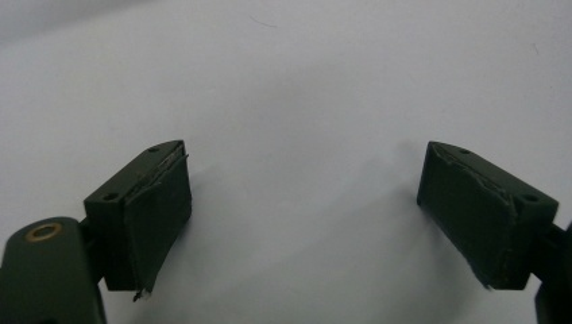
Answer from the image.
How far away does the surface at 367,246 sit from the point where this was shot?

Roughly 98 millimeters

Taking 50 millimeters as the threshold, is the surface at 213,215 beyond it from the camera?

Yes

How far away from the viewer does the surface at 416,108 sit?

Roughly 123 millimeters

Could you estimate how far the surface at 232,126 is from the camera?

Roughly 118 millimeters

